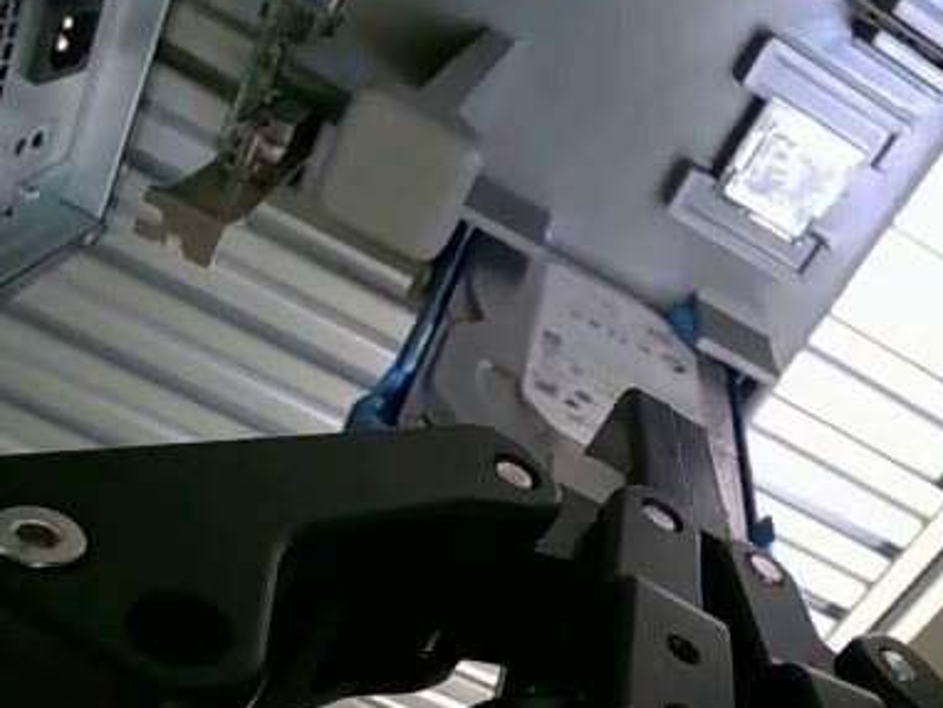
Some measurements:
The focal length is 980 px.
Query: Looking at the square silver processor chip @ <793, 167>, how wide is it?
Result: 3.8 cm
